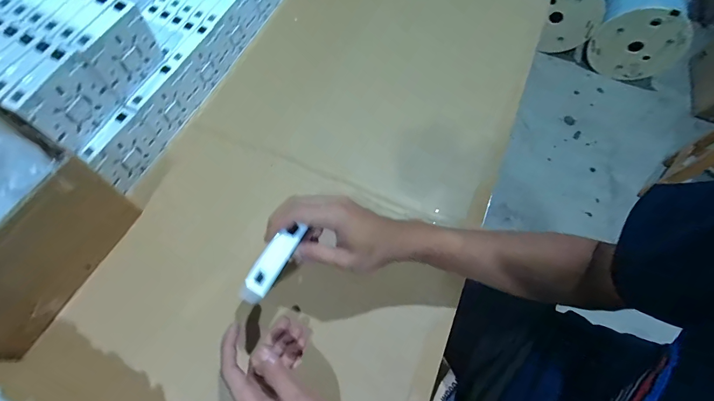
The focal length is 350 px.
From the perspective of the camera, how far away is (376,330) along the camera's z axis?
0.450 metres

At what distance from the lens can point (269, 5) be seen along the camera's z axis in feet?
2.091

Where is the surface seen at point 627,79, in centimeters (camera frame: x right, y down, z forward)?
(133.1, -59.4, 174.1)

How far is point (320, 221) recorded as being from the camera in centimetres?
36.1

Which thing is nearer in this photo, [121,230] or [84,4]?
[84,4]

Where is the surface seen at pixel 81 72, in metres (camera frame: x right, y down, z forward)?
(-0.302, -0.140, 0.387)

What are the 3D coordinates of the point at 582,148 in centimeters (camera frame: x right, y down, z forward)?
(99.7, -23.2, 156.6)

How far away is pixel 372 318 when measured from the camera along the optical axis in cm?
45.4

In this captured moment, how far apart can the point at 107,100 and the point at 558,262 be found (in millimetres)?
563

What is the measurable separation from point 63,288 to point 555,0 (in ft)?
6.216

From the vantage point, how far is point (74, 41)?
1.232 feet

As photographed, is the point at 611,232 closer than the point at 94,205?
No

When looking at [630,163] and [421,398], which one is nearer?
[421,398]

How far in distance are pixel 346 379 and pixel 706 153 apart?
64.50 inches

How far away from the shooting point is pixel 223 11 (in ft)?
1.773

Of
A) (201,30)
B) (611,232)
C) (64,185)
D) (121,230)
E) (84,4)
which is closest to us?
(64,185)

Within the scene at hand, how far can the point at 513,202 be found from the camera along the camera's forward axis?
4.569 ft

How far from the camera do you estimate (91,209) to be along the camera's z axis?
40.7 centimetres

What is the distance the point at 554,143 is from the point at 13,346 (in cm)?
173.5

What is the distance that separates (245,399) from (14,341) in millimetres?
264

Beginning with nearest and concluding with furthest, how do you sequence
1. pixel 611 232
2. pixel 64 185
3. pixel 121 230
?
pixel 64 185 → pixel 121 230 → pixel 611 232

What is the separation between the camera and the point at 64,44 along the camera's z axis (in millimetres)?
372

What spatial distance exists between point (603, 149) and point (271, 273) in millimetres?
1717
